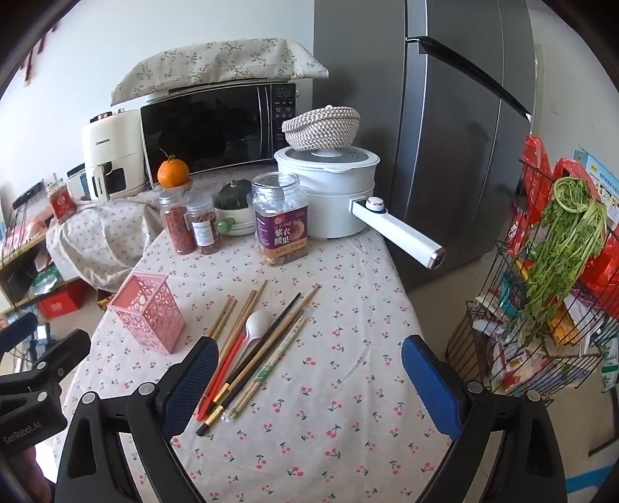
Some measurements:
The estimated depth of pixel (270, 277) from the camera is 44.4 cm.
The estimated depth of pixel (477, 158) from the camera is 55.7 cm.
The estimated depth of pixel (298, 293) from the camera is 41.4 cm.
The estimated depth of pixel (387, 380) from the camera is 28.4 cm.
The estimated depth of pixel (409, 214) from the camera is 57.7 cm.
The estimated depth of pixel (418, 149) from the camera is 46.2 cm.
